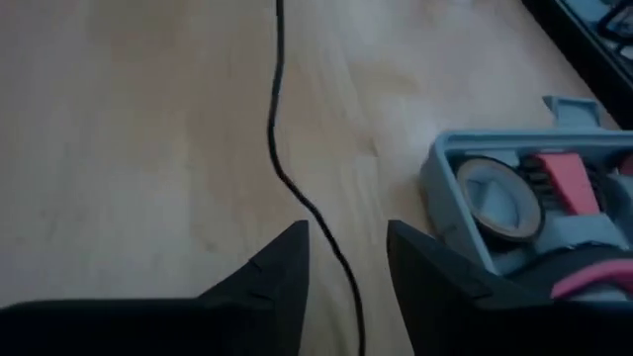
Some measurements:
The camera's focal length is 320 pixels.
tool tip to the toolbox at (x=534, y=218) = 0.087 m
